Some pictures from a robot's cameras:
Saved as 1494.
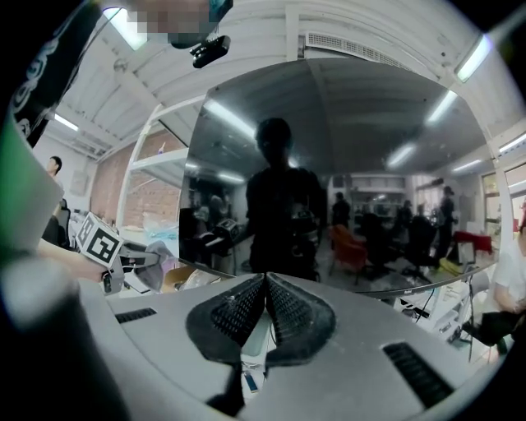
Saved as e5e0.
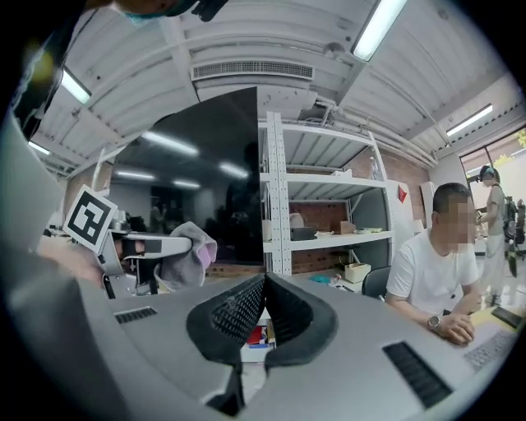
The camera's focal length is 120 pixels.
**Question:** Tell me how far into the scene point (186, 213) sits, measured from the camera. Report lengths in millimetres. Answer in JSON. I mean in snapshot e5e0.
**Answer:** {"value_mm": 418}

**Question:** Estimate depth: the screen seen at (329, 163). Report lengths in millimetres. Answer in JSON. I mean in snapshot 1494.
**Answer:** {"value_mm": 221}

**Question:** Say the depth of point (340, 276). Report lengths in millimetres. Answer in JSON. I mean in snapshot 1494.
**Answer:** {"value_mm": 201}

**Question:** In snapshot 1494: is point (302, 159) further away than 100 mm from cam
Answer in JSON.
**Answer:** {"value": true}

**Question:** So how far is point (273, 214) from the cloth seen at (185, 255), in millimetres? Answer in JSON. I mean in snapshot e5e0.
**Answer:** {"value_mm": 594}

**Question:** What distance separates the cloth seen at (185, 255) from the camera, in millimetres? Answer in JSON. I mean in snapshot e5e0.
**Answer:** {"value_mm": 172}

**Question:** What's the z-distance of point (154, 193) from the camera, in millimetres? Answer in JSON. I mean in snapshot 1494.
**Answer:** {"value_mm": 1200}

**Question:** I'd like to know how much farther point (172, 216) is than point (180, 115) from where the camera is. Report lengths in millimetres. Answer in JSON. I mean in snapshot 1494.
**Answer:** {"value_mm": 483}

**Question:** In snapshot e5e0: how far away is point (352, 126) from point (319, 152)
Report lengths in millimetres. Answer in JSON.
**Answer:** {"value_mm": 1068}

